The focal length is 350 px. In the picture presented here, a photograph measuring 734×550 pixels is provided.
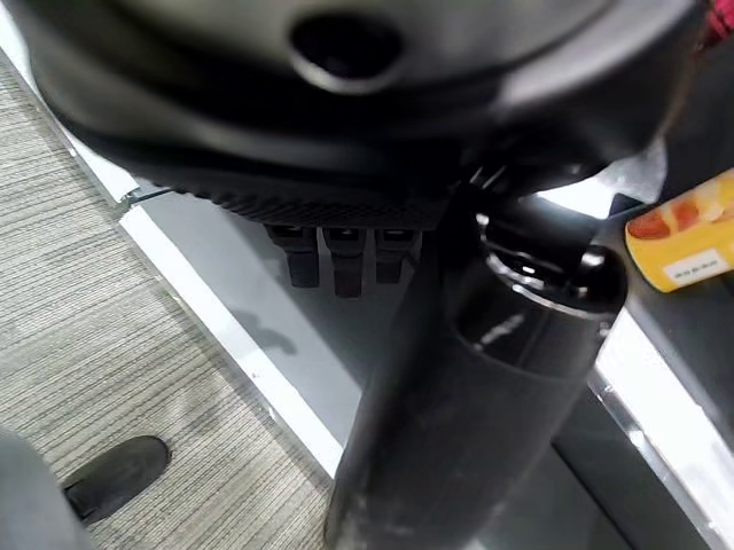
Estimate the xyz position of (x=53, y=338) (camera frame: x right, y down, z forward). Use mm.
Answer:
(-456, 69, 483)

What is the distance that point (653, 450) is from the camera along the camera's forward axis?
0.699 feet

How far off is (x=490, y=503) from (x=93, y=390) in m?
0.597

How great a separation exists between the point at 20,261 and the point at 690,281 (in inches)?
30.56

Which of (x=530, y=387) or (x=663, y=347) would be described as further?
(x=663, y=347)

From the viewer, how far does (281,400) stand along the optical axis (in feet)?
1.551

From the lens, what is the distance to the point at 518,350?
0.198 feet

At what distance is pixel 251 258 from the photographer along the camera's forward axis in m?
0.498

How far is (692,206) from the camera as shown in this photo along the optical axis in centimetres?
24.8

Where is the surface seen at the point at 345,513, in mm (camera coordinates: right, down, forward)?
(-10, 59, 91)

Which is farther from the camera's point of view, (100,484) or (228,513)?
(228,513)

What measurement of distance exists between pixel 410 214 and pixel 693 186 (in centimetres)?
33.1

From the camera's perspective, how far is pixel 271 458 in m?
0.563

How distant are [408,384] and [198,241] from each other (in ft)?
1.557

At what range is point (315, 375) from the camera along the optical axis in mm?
487

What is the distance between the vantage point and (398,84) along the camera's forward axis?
0.046m

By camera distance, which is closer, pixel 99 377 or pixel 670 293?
pixel 670 293

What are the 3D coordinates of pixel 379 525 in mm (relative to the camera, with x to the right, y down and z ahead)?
(-1, 57, 84)

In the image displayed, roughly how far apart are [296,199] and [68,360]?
60.2 centimetres

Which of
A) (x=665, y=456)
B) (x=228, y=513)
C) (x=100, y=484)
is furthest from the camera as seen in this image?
(x=228, y=513)

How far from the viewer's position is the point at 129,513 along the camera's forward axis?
46.1 cm

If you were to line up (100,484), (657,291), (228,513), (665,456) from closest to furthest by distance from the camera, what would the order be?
(665,456)
(657,291)
(100,484)
(228,513)

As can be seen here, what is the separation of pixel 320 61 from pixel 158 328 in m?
0.616
